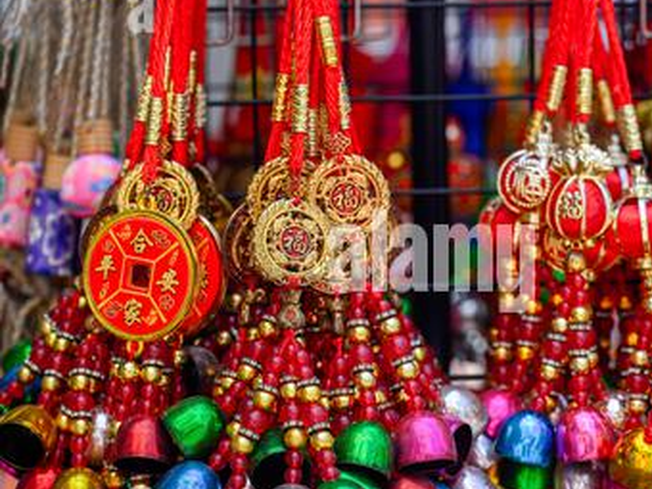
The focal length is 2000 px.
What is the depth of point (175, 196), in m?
0.669
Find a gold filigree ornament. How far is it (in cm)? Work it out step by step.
Location: (292, 242)
Edges: (288, 200), (294, 280)
Span in the image = √((294 − 288)² + (280 − 200)²) = 80 px
Actual span ≈ 2.7 cm
Depth = focal length × actual span ÷ span in the image = 2000 × 2.7 ÷ 80 = 67.5 cm
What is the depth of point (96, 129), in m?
0.759
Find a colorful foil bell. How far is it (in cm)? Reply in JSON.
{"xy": [637, 463], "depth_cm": 67.5}
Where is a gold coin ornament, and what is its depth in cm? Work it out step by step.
Location: (140, 275)
Edges: (139, 211), (142, 340)
Span in the image = √((142 − 139)² + (340 − 211)²) = 129 px
Actual span ≈ 4.2 cm
Depth = focal length × actual span ÷ span in the image = 2000 × 4.2 ÷ 129 = 65.1 cm
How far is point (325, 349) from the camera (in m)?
0.686
